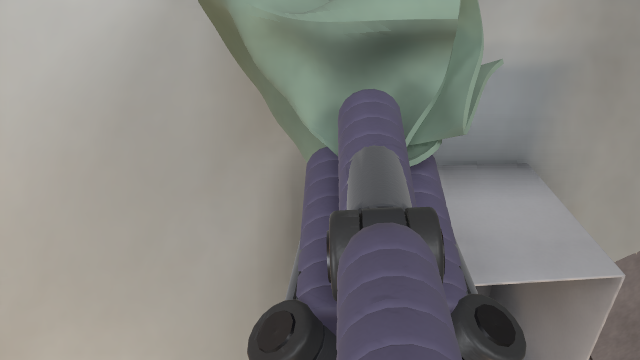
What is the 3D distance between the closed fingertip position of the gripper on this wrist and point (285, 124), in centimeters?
4.0

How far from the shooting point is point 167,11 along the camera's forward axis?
301 millimetres

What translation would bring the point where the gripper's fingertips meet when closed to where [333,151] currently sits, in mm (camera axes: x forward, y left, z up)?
(4, 8, 6)

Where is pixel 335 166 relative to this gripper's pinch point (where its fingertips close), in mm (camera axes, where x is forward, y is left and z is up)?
(0, 8, 2)

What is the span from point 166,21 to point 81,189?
115mm

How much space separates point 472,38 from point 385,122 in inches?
1.16

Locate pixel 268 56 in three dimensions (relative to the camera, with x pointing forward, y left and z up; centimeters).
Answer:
(13.7, 1.2, 2.9)

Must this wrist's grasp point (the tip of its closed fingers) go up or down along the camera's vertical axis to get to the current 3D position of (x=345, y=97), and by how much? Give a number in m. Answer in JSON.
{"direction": "up", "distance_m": 0.018}

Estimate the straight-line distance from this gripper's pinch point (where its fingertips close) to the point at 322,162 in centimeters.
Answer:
1.2

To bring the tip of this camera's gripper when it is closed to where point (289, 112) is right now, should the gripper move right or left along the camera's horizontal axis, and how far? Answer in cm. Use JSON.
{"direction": "left", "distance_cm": 2.0}

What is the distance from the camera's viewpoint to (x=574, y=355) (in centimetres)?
34.0

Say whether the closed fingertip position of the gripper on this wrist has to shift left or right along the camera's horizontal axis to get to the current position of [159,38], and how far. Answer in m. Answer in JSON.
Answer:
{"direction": "left", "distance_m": 0.095}

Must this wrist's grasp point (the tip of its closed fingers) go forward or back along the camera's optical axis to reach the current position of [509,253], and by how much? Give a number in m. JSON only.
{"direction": "forward", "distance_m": 0.174}

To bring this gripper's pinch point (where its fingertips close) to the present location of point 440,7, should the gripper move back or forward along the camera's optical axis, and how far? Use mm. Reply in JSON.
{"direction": "back", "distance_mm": 17}

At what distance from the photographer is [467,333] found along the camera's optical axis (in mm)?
97

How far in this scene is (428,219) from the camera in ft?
0.279

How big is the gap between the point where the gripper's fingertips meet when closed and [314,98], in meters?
0.022

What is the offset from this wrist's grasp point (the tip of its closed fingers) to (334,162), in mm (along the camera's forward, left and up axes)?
(2, 8, 3)

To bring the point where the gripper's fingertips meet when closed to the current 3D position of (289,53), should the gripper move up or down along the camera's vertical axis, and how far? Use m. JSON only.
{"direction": "up", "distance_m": 0.028}

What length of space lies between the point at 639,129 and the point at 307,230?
1.131 feet
